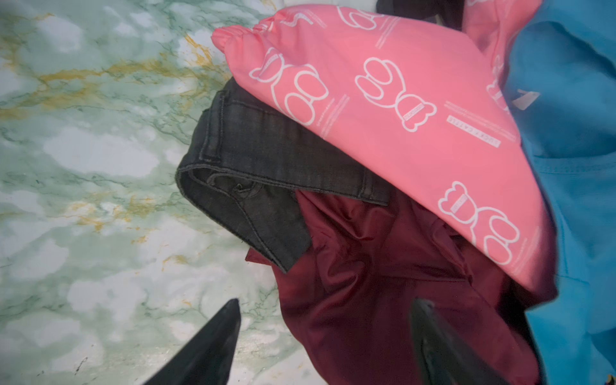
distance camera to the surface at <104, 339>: 20cm
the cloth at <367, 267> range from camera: 20cm
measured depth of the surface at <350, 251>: 20cm
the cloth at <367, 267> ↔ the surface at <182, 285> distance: 18cm
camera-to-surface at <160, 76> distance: 21cm
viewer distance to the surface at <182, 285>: 21cm
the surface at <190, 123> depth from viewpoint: 22cm
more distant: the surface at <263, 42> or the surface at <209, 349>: the surface at <263, 42>
